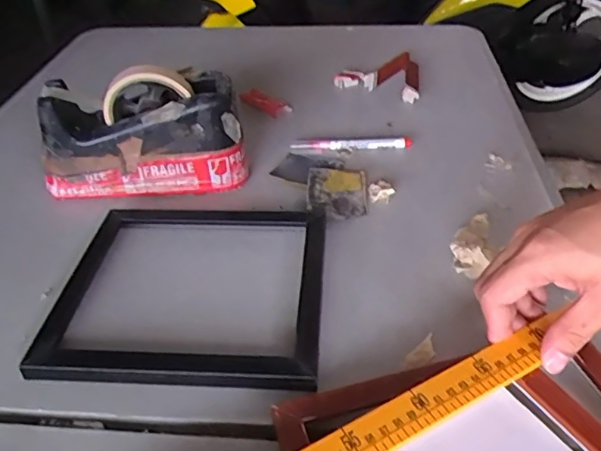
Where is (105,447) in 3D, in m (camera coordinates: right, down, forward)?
(-0.127, 0.144, 0.352)

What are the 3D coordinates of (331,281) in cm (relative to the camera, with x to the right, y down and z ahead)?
(2.6, 4.7, 45.5)

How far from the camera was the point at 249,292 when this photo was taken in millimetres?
464

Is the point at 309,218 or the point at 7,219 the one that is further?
the point at 7,219

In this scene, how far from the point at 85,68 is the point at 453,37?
601mm

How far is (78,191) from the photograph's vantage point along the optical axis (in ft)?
1.858

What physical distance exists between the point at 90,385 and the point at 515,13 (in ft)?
5.623

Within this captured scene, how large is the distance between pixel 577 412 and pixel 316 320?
183 millimetres

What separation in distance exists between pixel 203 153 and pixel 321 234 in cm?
14.8

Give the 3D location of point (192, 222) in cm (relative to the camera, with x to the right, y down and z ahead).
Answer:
(-10.4, -0.3, 52.4)

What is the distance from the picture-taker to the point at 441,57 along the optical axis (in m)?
0.839

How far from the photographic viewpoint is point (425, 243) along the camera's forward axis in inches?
19.84

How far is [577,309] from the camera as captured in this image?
334 mm

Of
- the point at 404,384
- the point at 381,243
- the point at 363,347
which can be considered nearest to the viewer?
the point at 404,384

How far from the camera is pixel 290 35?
91.0 cm

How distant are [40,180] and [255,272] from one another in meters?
0.261

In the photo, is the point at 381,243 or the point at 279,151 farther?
the point at 279,151

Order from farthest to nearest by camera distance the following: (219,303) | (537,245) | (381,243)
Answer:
(381,243)
(219,303)
(537,245)

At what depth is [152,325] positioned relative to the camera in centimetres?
43.7

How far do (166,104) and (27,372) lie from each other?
0.264m

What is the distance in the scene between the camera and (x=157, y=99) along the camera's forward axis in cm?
54.1

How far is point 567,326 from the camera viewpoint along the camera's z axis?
33.6 cm

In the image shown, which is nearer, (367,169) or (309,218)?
(309,218)
